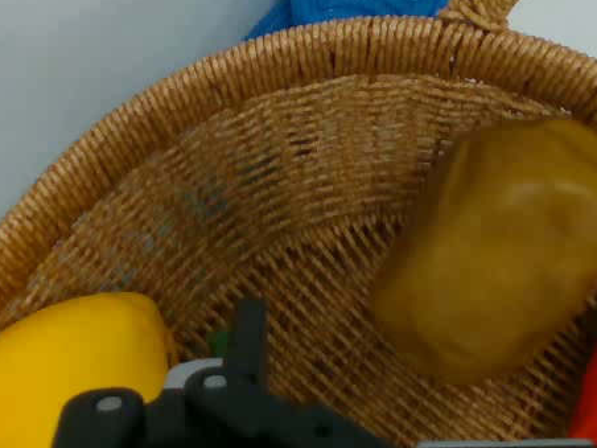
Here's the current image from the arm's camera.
Q: Estimate depth: the spot at (213, 78). (in cm)
A: 27.2 cm
Q: Give the depth of the basket wall near (287, 161) relative to the camera. (in cm)
A: 29.5 cm
Q: Tell me the distance from the viewpoint to the brown potato near (503, 246). (in cm)
A: 24.7 cm
Q: Identify whichever of the spot at (64, 45) and the spot at (462, 60) lies farther from the camera.
A: the spot at (64, 45)
Q: Between the basket wall near (287, 161) and the brown potato near (503, 246), what's the distance (cm)?
A: 8.8 cm
Q: depth of the spot at (61, 221)
(in cm)
A: 27.8 cm
